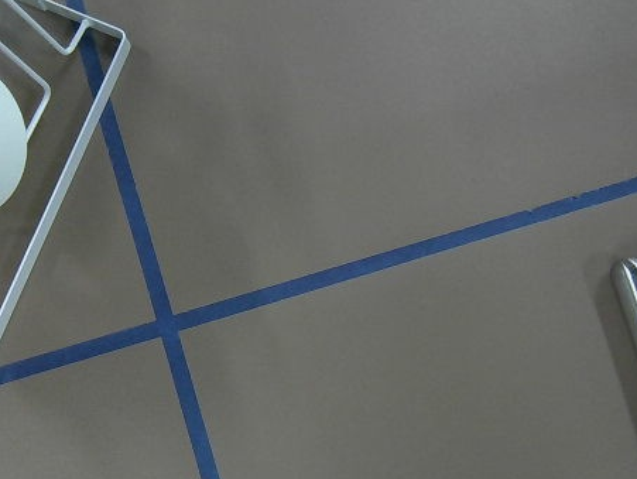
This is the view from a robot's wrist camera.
How long would a straight line from the spot at pixel (236, 409) to the spot at pixel (527, 37) be? (Unit: meters) -> About 0.303 m.
Kindly provide the distance between the spot at pixel (427, 218) and the spot at pixel (99, 188). (Unit: meters) -> Roughly 0.201 m in a straight line.
How far does the camera sit from the spot at pixel (527, 37)? (Unit: meters) -> 0.433 m, roughly.
Looking at this photo, what's the depth of the spot at pixel (99, 188)? (Unit: meters) -> Approximately 0.405 m.
